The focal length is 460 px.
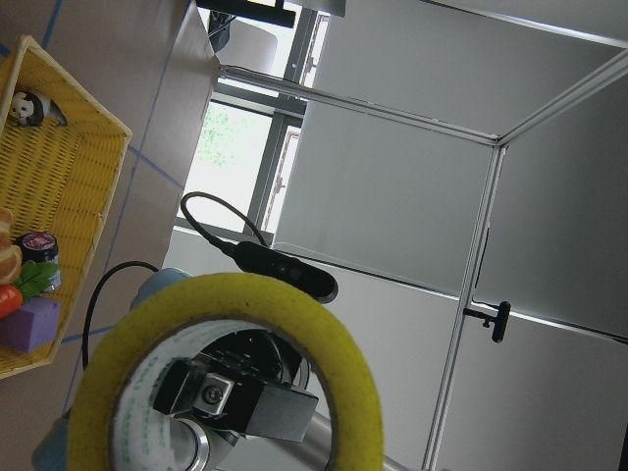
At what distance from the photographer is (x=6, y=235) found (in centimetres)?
55.0

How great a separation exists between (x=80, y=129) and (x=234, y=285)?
2.214ft

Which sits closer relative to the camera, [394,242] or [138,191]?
[138,191]

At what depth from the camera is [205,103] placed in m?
1.336

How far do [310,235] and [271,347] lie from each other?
2309 millimetres

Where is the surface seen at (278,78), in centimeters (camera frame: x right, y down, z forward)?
(-11.1, -49.1, 141.3)

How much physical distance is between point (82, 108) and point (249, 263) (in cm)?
42.9

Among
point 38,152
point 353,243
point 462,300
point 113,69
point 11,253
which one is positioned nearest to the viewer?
point 11,253

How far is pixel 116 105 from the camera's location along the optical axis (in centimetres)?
82.4

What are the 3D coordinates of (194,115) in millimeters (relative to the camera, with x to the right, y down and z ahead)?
(-332, -340, 1267)

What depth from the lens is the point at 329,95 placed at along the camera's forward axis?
1.412 metres

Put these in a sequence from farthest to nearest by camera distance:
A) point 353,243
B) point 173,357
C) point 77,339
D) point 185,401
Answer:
1. point 353,243
2. point 77,339
3. point 185,401
4. point 173,357

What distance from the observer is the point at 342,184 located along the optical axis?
8.541ft

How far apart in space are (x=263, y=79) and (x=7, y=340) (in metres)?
1.044

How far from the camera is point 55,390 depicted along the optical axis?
88.4 cm

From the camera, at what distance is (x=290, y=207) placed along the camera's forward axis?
8.512ft

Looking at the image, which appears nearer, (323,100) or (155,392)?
(155,392)

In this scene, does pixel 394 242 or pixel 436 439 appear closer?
pixel 436 439

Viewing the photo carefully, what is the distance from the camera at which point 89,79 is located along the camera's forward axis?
28.42 inches

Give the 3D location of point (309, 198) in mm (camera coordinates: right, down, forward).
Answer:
(-26, -221, 2598)

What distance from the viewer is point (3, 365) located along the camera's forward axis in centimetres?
60.3

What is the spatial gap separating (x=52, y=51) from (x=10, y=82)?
0.561ft

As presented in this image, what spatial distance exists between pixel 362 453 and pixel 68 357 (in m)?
0.926
